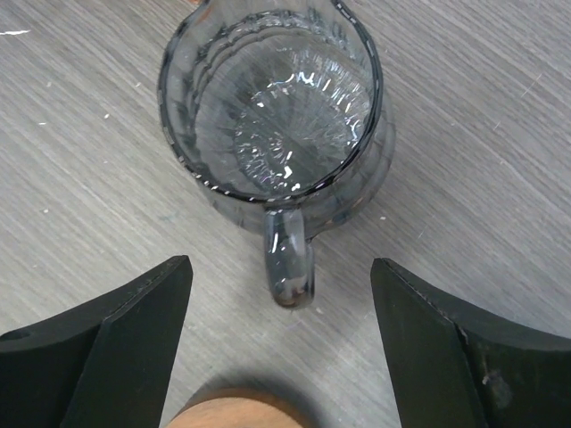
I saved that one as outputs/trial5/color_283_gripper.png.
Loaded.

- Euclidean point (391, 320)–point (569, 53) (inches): 7.5
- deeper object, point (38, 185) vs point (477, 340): point (38, 185)
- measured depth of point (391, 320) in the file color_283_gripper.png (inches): 4.8
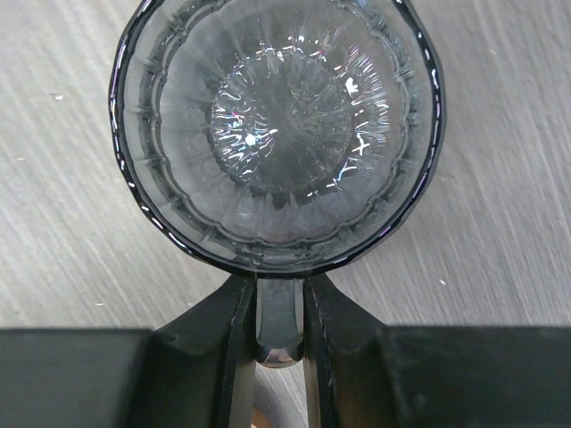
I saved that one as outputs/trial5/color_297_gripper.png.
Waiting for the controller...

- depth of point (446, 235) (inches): 7.5
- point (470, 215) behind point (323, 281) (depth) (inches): 3.0
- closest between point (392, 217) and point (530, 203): point (392, 217)
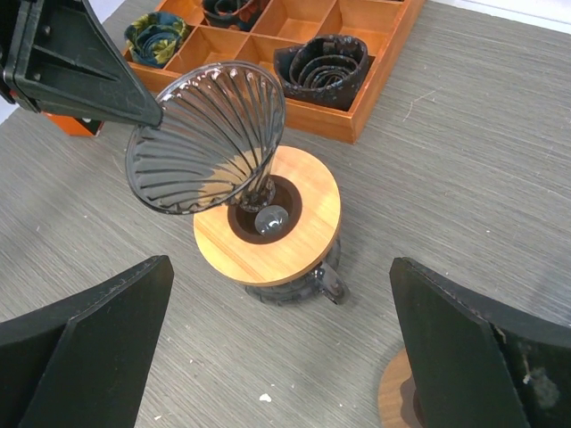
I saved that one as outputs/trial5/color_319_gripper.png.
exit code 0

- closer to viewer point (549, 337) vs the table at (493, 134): point (549, 337)
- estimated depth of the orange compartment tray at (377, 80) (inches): 17.0
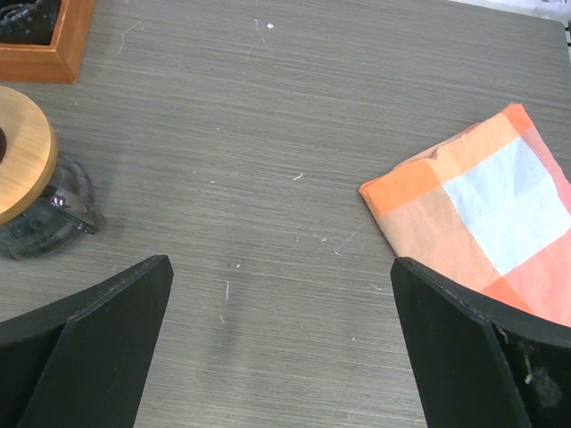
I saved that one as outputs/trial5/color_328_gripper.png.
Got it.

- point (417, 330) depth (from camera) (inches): 4.8
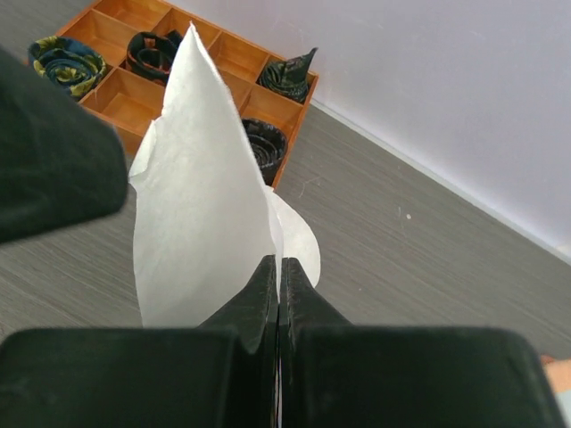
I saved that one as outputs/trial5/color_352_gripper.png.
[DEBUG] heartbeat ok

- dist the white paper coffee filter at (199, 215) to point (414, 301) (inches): 17.9
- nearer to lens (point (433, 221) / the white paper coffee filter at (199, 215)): white paper coffee filter at (199, 215)
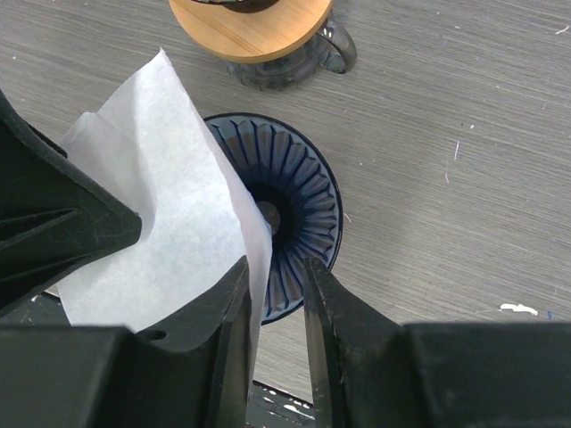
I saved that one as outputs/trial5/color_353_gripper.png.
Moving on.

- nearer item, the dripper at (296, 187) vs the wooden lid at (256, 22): dripper
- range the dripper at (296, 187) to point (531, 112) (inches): 10.6
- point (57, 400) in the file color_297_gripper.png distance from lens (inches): 1.2
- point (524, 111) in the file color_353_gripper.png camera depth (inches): 13.4
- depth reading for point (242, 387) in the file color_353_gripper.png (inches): 4.2
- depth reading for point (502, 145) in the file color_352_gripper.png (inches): 23.8
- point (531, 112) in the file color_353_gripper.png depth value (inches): 13.3
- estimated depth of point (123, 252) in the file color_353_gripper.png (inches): 6.5
